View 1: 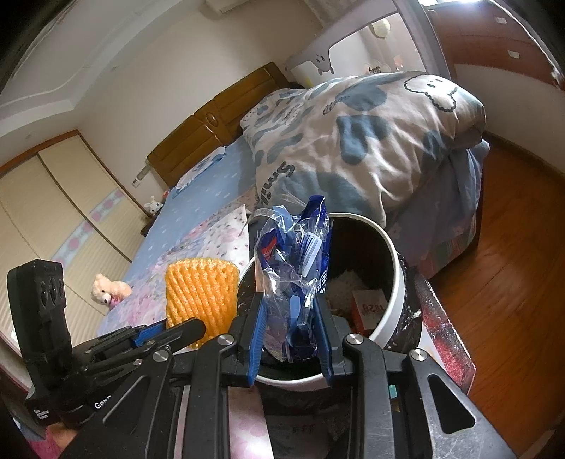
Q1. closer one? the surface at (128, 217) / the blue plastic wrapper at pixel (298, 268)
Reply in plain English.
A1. The nearer one is the blue plastic wrapper at pixel (298, 268).

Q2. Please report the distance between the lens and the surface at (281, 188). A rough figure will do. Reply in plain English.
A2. About 451 millimetres from the camera.

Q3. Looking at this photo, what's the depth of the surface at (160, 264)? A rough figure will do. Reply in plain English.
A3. Close to 800 millimetres.

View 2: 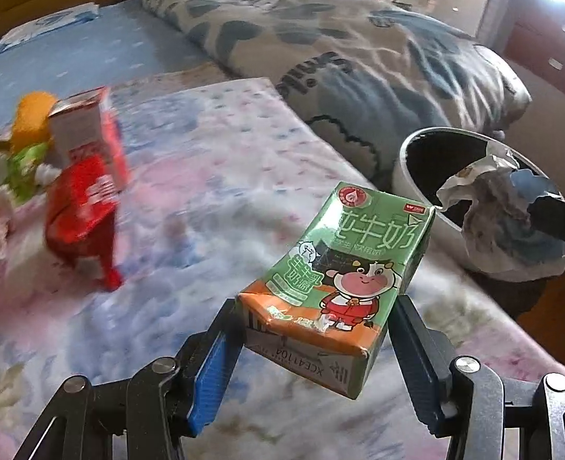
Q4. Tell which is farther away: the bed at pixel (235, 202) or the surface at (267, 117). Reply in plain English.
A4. The surface at (267, 117), it's more distant.

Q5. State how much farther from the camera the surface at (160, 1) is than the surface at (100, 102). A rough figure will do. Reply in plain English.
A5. By about 892 millimetres.

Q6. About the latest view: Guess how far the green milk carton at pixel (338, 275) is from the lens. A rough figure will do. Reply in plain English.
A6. Looks like 108 millimetres.

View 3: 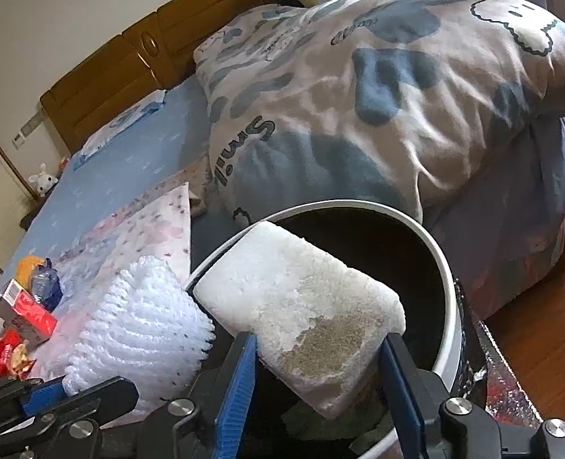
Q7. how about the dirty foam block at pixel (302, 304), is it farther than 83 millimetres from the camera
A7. yes

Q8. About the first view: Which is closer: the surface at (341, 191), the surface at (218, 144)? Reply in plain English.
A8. Looks like the surface at (341, 191).

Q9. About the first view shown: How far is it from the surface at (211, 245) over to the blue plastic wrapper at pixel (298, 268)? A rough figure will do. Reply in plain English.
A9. Around 361 millimetres.

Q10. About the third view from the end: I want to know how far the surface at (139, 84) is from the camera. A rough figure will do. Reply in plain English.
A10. I'd estimate 1526 millimetres.

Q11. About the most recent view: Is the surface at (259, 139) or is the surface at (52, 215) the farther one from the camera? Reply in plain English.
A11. The surface at (52, 215) lies farther out.

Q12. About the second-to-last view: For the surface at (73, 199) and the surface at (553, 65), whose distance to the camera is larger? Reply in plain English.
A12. The surface at (553, 65) is farther.

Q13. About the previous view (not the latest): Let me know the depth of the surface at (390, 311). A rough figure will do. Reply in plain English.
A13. Its depth is about 101 millimetres.

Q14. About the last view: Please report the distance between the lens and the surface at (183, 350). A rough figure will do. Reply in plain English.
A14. Depth: 159 millimetres.

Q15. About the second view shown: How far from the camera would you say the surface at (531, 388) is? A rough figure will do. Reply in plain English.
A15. I'd say 58 millimetres.

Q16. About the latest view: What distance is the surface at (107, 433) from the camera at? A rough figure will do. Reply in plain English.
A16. It's about 68 millimetres away.

